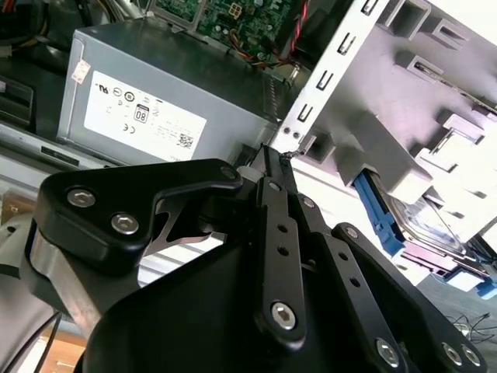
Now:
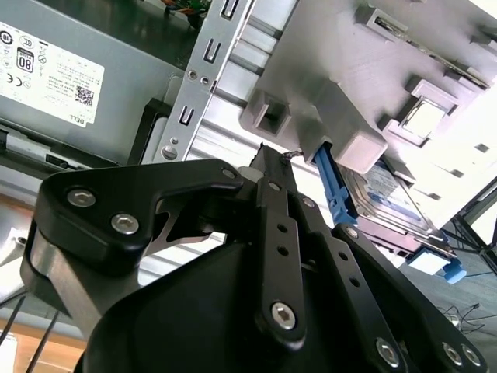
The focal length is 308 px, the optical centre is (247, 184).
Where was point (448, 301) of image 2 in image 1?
[458, 311]
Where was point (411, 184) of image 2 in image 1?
[441, 206]
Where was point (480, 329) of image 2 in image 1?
[490, 339]
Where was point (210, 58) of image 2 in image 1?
[302, 118]
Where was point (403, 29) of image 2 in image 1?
[439, 72]
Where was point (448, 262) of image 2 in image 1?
[482, 280]
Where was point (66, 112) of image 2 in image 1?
[167, 153]
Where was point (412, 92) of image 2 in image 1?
[444, 125]
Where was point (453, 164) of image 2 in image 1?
[477, 186]
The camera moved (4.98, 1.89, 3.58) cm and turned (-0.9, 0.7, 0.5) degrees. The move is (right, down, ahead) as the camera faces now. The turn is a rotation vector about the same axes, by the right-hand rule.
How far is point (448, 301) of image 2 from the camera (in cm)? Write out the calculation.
In image 1: (458, 311)
Lens distortion: small
Corrected for the turn = (458, 311) rotated by (0.9, -0.7, -0.5) degrees = (452, 303)
Shift in x = 452 - 448 = 4 px, too small to triangulate
Estimated depth ≈ 178.1 cm
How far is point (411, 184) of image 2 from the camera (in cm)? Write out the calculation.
In image 1: (441, 206)
Lens distortion: small
Corrected for the turn = (441, 206) rotated by (0.9, -0.7, -0.5) degrees = (436, 199)
Shift in x = 436 - 411 = 25 px
Pixels from centre = 436 - 247 = 189 px
Depth = (focal length × move right - pixels from centre × move ahead) / shift = (308 × 4.98 - 189 × 3.58) / 25 = (1533.84 - 676.62) / 25 = 857.22 / 25 = 34.3 cm
